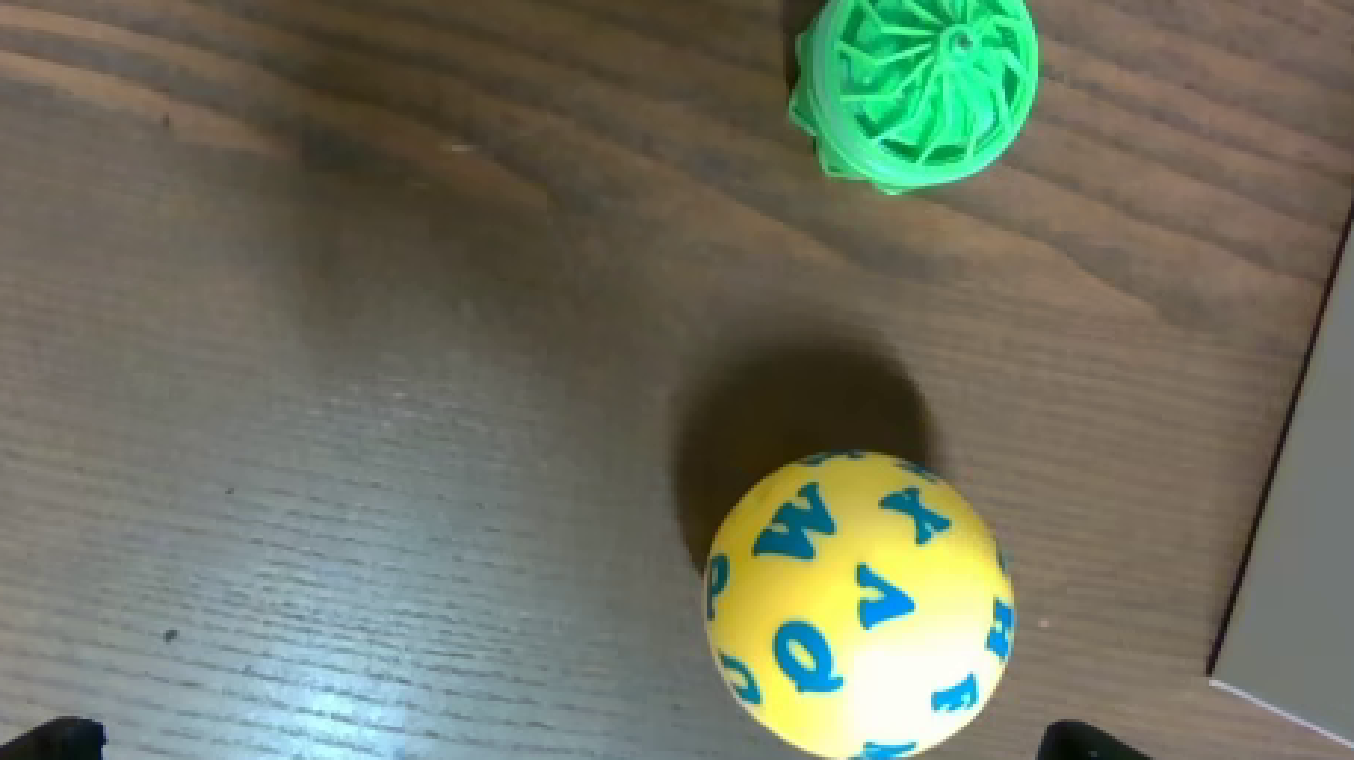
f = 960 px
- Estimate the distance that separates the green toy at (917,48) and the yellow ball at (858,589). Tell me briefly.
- 117 millimeters
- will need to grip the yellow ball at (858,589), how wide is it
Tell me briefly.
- I'd put it at 61 millimeters.
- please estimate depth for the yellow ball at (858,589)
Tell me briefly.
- It's roughly 182 millimeters from the lens.
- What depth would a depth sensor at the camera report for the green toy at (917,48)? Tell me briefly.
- 205 millimeters, roughly.
